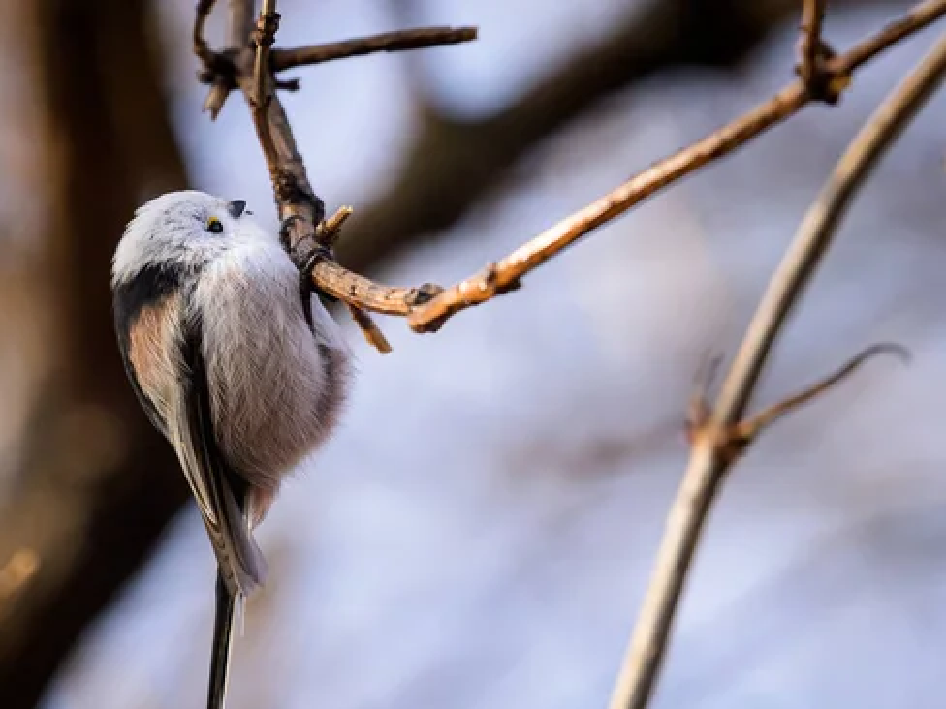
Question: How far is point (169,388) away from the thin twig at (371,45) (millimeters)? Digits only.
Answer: 91

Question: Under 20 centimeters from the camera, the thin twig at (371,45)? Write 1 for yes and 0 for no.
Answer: 0

